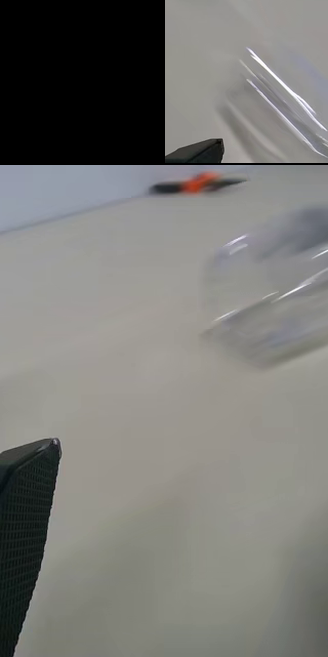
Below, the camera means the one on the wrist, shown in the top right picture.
Prompt: What is the distance between the camera and the point at [249, 90], in centimetres? Number only.
Response: 27.0

Prompt: Give an estimate of the distance between the point at [249, 90] and the point at [234, 11]. (in centimetres) Number only.
Response: 11.1

Prompt: What margin of depth does the point at [247, 21] have over the point at [281, 128], in centimetres? Number only.
Response: 9.2

Prompt: Which is the closer of the two, the point at [291, 129] or the point at [234, 11]?
Response: point at [291, 129]

Prompt: please estimate depth for the point at [181, 154]
(in centimetres) Number only.
Response: 8.3

Prompt: i need the depth for the point at [305, 149]
(in centimetres) Number only.
Response: 24.7

